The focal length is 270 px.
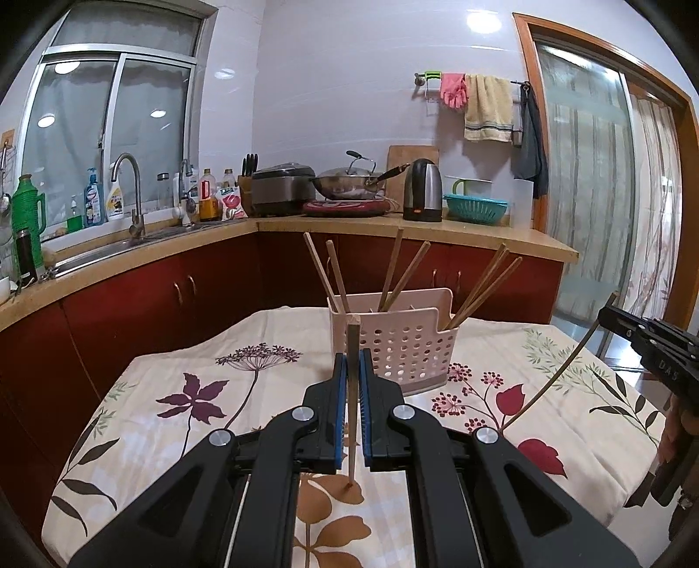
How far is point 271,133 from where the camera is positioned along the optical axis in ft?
4.731

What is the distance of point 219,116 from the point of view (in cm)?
121.0

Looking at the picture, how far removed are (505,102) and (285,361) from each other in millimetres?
1351

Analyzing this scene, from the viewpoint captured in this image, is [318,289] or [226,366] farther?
[318,289]

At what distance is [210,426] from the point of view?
0.305 m

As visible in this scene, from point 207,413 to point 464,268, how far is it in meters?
0.742

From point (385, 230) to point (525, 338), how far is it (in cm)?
50.9

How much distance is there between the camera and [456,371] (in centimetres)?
43.3

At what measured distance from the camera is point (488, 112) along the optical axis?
2.868 feet

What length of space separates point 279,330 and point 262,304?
0.564m

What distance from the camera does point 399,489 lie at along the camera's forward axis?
0.234 meters

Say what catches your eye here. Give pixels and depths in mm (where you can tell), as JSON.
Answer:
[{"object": "pink perforated utensil holder", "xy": [406, 345], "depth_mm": 350}, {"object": "L-shaped counter", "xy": [481, 232], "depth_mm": 753}, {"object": "table", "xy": [175, 393], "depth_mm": 355}, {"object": "kettle", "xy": [422, 190], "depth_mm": 860}, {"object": "slanted chopstick", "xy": [558, 375]}]

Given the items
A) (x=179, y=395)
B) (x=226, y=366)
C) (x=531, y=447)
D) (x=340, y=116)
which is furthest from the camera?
(x=340, y=116)

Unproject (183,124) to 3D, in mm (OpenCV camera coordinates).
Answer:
(-1018, -1030, 1142)

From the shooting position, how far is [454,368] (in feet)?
1.445

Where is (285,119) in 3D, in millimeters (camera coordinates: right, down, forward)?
(-410, -1085, 1375)

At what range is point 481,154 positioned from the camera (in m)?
1.055

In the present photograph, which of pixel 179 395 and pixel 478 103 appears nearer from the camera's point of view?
pixel 179 395
